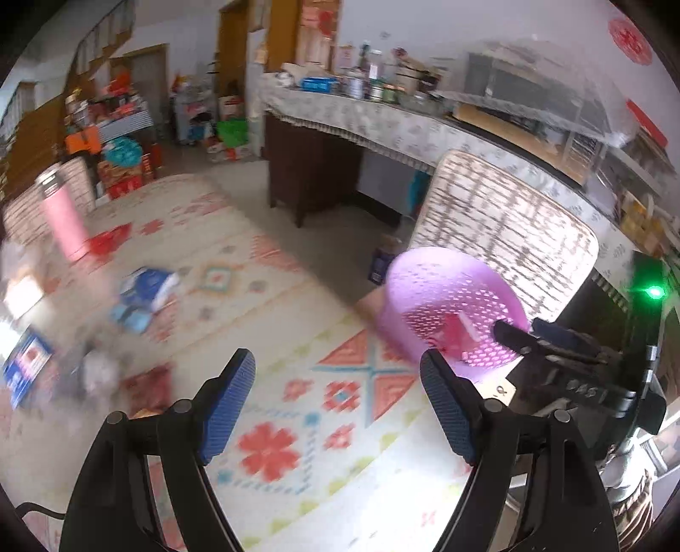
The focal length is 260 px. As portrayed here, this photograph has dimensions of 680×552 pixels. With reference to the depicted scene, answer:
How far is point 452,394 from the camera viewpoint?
0.258 feet

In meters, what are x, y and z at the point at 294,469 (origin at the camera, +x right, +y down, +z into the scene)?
(-0.037, 0.154, 0.174)

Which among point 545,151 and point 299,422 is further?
point 545,151

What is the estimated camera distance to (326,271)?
143.5cm

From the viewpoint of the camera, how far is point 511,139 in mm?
611

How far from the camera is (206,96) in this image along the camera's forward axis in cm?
262.7

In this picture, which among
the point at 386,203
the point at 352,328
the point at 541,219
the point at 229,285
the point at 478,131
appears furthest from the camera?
the point at 386,203

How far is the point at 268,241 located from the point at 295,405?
0.791ft

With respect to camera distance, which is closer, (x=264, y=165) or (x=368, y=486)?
(x=368, y=486)

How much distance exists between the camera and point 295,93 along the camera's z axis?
3.557ft

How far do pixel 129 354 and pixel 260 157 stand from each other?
2893 millimetres

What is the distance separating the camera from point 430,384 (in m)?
0.10

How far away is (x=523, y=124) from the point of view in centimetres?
55.0

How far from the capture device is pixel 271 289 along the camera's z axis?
308mm

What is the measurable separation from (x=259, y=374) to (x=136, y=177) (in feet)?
8.48

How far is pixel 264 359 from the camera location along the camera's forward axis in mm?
244

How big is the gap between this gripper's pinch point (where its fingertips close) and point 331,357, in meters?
0.13

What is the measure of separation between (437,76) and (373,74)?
0.35 meters

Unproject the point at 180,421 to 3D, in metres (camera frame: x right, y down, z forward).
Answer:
(-0.049, 0.043, 0.062)

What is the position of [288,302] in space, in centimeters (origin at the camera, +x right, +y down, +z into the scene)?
(-5.8, 2.3, 29.7)

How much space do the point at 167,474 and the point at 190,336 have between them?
9.42 inches

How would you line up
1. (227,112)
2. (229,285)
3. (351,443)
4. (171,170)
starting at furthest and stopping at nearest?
(227,112) > (171,170) > (229,285) > (351,443)

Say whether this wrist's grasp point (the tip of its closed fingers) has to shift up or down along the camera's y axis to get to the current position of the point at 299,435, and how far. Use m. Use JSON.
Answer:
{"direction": "down", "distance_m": 0.096}

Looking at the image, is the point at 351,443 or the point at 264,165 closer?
the point at 351,443

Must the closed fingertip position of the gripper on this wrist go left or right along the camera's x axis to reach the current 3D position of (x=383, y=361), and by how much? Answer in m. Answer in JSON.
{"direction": "right", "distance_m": 0.046}

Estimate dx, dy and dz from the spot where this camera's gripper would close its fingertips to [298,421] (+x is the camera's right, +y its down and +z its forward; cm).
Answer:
(-3.5, 8.7, 7.4)

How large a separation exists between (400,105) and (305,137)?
599 millimetres
